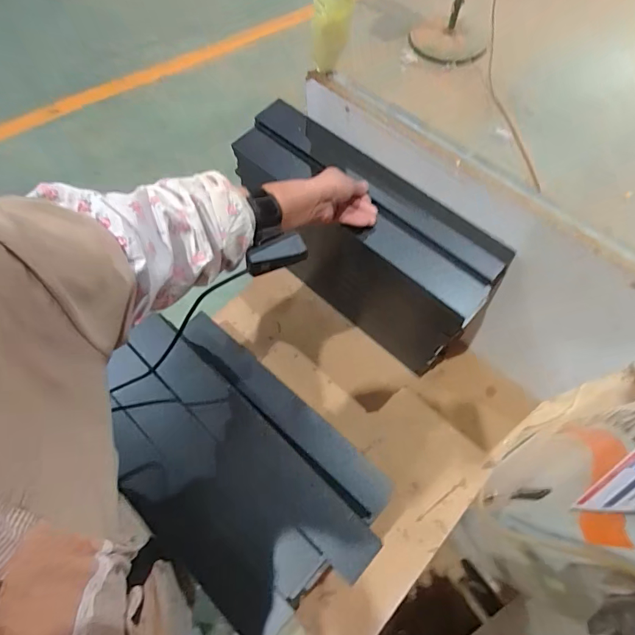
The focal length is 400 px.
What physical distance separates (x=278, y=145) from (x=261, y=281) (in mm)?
295

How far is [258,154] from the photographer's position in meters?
0.669

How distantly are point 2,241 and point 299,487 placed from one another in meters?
0.418

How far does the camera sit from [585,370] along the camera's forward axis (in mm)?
618

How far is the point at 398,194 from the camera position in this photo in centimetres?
60.7

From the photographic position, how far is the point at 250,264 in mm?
454

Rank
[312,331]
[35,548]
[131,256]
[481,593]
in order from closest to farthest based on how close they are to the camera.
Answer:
[35,548] < [131,256] < [312,331] < [481,593]

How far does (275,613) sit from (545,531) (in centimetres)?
44.1

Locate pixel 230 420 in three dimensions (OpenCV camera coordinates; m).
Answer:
(-0.121, 0.143, 0.558)

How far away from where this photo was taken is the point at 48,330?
10.41 inches

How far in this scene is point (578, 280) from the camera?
0.506 metres

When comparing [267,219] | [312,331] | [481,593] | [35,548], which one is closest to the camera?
[35,548]

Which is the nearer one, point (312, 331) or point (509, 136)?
point (312, 331)

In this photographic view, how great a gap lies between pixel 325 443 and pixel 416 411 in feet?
0.705

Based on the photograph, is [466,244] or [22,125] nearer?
[466,244]

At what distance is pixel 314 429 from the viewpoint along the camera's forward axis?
662 mm

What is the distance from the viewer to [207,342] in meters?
0.720

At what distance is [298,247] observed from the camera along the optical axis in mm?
465

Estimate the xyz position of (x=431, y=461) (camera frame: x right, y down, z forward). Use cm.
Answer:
(20.7, 26.3, 73.3)

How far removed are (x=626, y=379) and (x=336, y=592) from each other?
1.373 meters

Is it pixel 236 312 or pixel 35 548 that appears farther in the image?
pixel 236 312

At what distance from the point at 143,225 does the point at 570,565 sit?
75.9 cm

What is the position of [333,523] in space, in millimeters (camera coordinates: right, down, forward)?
(19, 256, 501)
